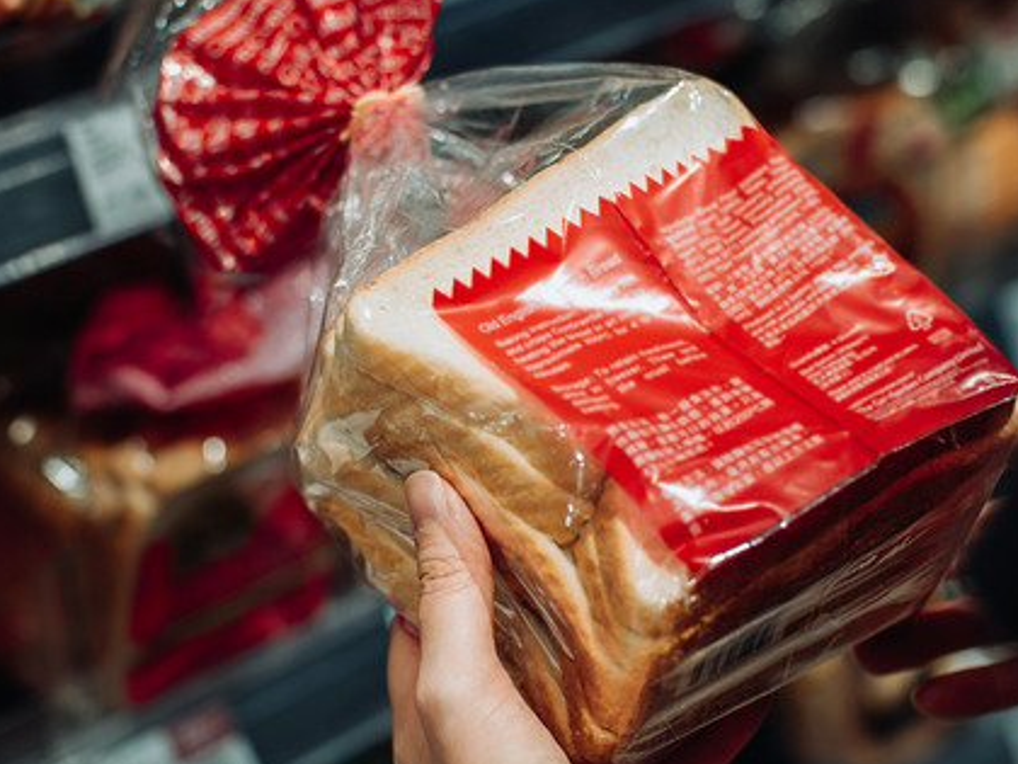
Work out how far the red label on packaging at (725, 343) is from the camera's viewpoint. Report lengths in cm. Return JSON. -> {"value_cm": 57.3}
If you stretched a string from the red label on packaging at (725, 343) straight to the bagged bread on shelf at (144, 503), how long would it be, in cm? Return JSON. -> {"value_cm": 29.7}
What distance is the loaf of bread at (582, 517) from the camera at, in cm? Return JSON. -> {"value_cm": 55.4}
